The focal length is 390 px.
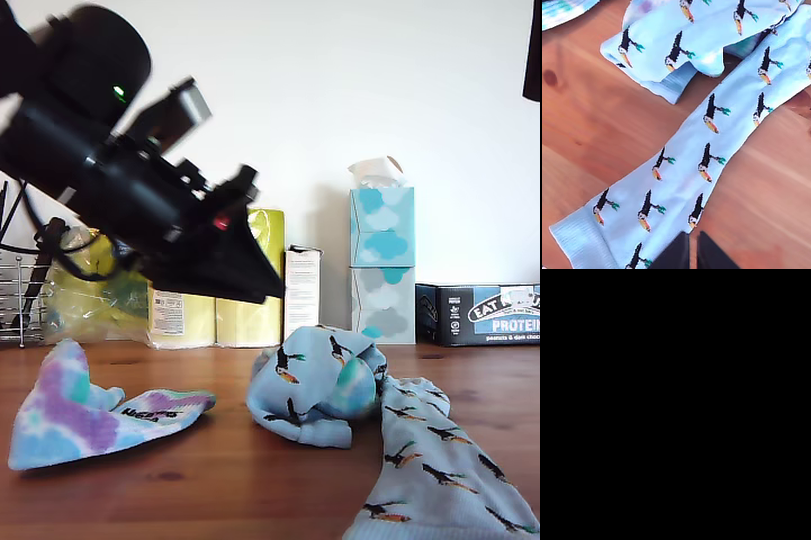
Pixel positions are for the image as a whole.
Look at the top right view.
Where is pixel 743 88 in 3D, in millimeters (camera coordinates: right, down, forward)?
(55, -38, 327)

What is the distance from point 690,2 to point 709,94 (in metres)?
0.073

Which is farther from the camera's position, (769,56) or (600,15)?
(600,15)

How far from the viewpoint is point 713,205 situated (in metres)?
0.330

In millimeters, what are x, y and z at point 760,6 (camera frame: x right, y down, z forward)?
(67, -103, 325)

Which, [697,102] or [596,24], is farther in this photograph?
[596,24]

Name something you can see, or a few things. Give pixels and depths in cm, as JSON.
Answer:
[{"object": "long light-blue bird sock", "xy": [698, 169], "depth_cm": 31.9}]

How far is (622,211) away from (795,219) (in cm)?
14.4

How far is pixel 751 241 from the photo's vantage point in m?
0.320

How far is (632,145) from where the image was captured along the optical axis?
1.145 feet

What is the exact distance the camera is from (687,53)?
1.024 ft

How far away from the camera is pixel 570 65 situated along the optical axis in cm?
37.2

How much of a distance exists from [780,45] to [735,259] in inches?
7.18

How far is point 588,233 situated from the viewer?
32.0 cm

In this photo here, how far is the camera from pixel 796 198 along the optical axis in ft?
1.067

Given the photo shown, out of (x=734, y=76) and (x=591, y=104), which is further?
(x=591, y=104)

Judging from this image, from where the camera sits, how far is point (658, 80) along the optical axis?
1.047ft

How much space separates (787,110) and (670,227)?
143 millimetres
